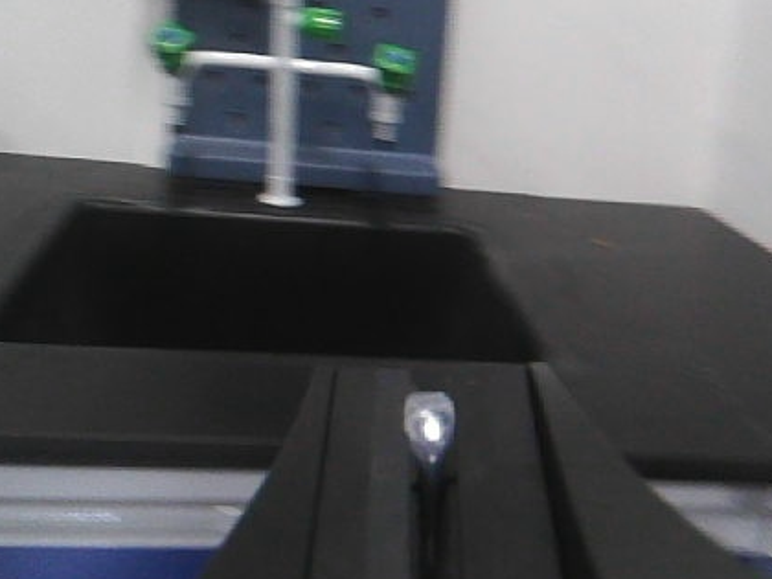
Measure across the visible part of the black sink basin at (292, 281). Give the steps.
True span: about 50.9 cm
Edges: (25, 271), (502, 290)
Span in pixels = sqrt((502 - 25)^2 + (290 - 271)^2) = 477 px
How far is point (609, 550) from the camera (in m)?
0.080
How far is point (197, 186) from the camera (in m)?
1.245
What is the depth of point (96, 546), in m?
0.662
